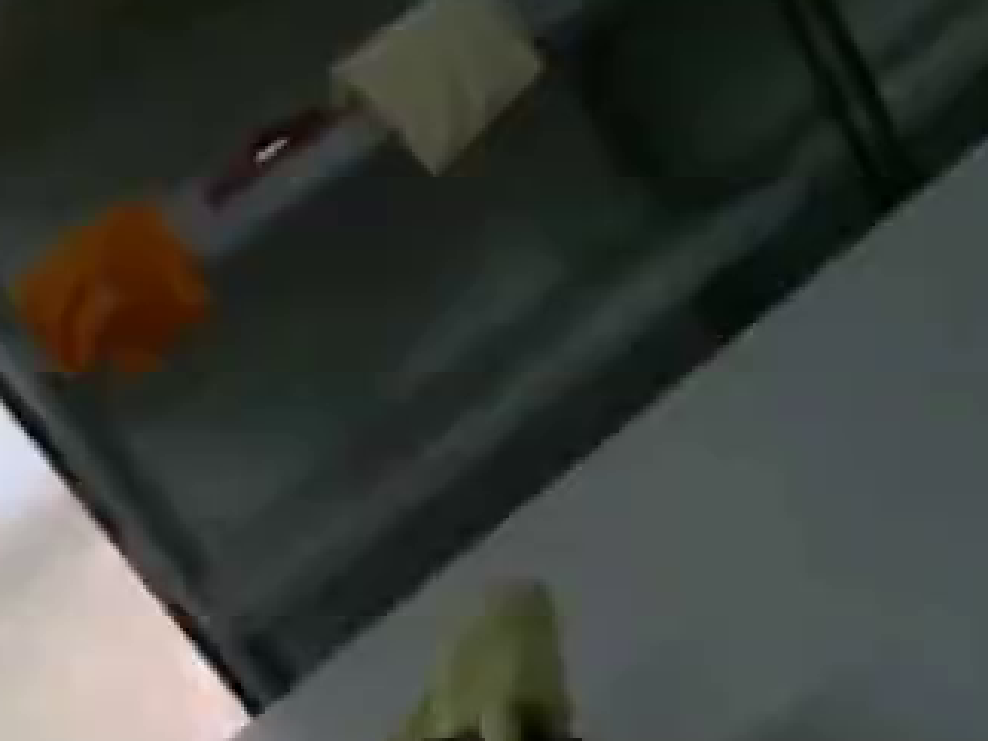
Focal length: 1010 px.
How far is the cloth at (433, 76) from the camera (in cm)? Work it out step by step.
Real size ≈ 20.7 cm
Edge pixels: (385, 125), (508, 2)
Size in pixels = √((508 − 385)² + (125 − 2)²) = 174 px
Depth = focal length × real size / size in pixels = 1010 × 20.7 / 174 = 120.2 cm
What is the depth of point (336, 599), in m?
1.514
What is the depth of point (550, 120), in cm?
155.5
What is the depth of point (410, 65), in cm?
112.6
